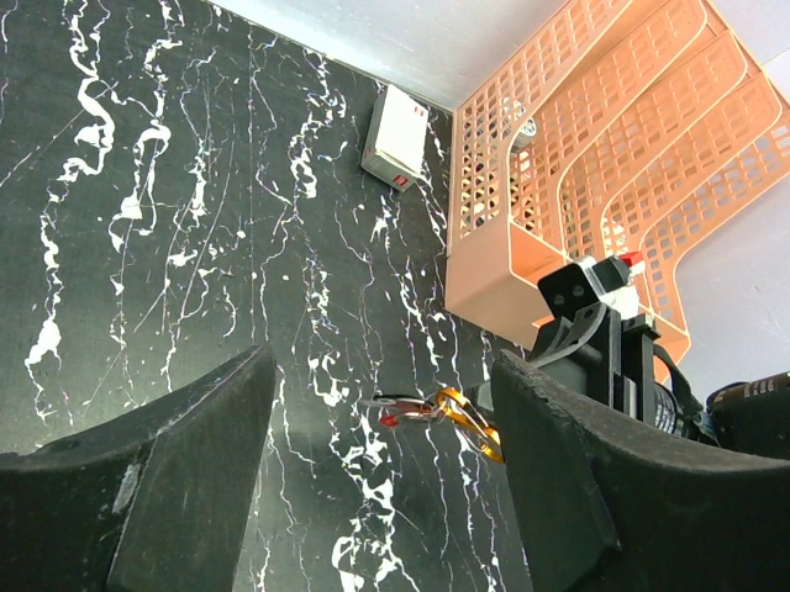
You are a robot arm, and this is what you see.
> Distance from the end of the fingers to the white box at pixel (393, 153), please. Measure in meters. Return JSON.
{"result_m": 0.373}
